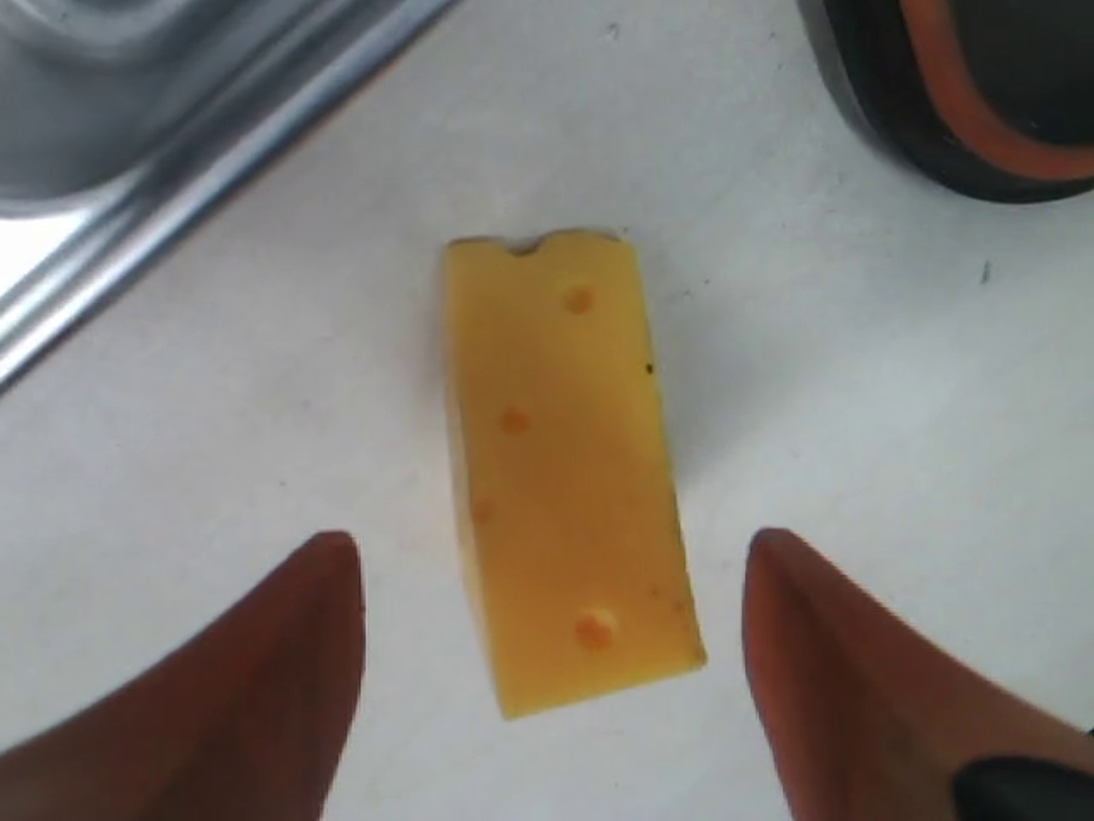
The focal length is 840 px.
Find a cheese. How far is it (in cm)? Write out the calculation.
Position in the image: (575, 568)
Endpoints: (522, 255), (599, 693)
Size in pixels = √((599 − 522)² + (693 − 255)²) = 445 px
Real size ≈ 6.6 cm
Depth = focal length × real size ÷ size in pixels = 840 × 6.6 ÷ 445 = 12.5 cm
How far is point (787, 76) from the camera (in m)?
0.135
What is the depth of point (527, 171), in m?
0.132
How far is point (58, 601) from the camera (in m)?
0.150
